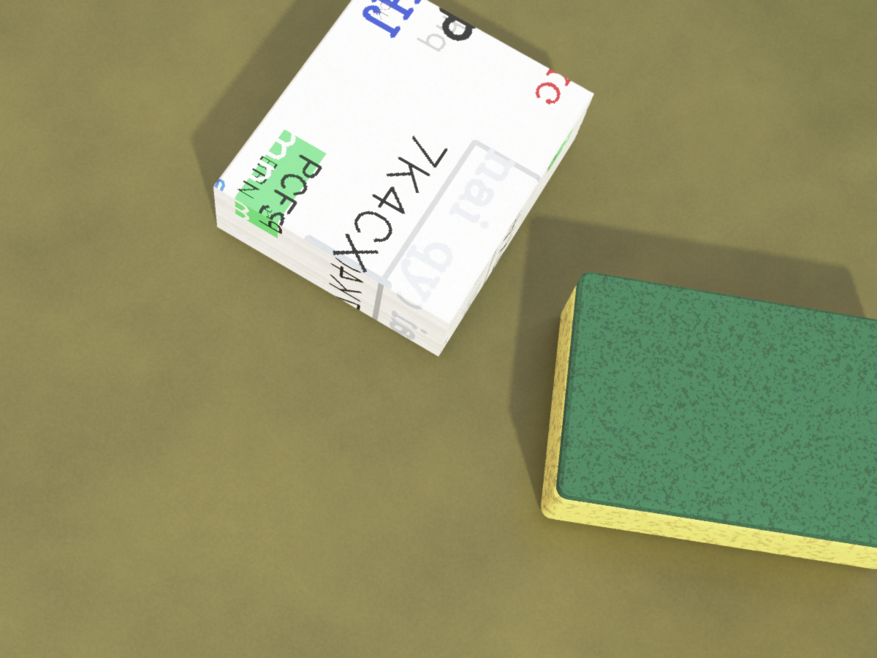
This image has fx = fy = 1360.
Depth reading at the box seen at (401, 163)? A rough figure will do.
Around 375 mm.

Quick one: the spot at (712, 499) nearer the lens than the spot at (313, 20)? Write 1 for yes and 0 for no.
1

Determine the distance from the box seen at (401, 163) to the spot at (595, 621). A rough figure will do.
Somewhere around 134 mm.

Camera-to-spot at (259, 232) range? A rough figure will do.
377 mm from the camera.

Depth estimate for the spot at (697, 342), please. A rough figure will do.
Its depth is about 364 mm.

